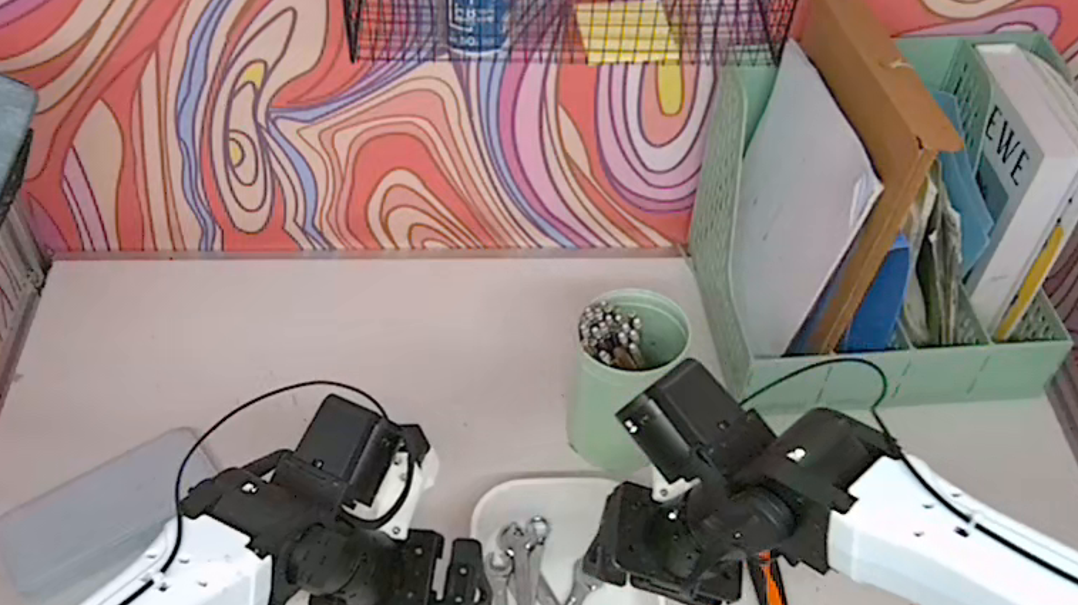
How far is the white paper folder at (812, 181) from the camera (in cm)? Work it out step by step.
Edges: (812, 56), (812, 306)
True size: about 23.3 cm
Size in the image = 306 - 56 = 250 px
Focal length: about 1040 px
Distance from the camera = focal length * true size / size in the image = 1040 * 23.3 / 250 = 96.9 cm
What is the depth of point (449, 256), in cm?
127.0
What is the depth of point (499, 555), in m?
0.971
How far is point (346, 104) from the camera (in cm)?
111.2
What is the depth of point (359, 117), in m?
1.126
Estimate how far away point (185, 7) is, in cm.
102.8
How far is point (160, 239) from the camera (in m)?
1.247
